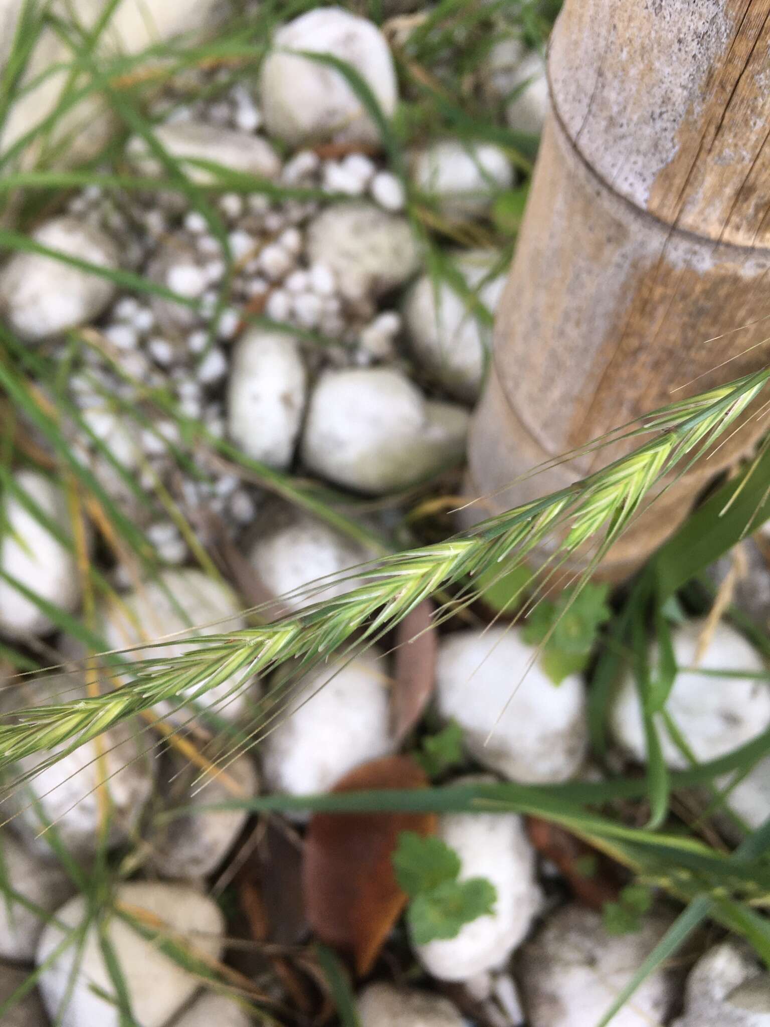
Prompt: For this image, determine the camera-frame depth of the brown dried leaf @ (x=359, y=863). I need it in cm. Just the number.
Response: 40.8

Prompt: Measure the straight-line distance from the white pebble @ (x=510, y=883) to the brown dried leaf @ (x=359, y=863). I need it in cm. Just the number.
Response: 4.5

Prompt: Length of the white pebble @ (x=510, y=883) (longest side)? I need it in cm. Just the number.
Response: 5.0

